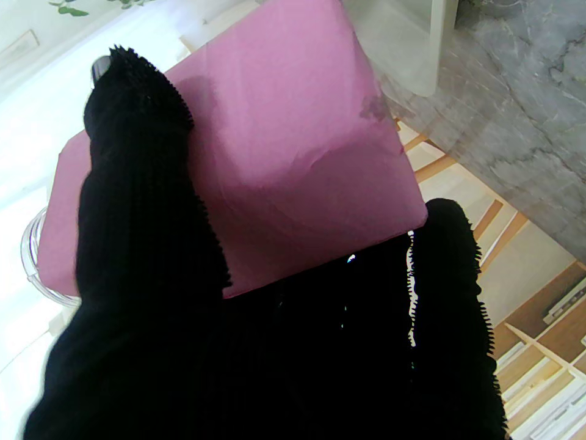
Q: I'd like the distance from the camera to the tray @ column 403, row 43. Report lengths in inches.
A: approximately 11.2 in
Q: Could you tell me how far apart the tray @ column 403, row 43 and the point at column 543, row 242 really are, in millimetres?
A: approximately 292 mm
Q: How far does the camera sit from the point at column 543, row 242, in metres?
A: approximately 0.392 m
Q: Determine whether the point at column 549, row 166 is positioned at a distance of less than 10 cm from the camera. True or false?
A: false
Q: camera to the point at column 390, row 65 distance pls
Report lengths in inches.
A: approximately 11.5 in
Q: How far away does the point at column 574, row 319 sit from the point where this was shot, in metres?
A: approximately 0.352 m
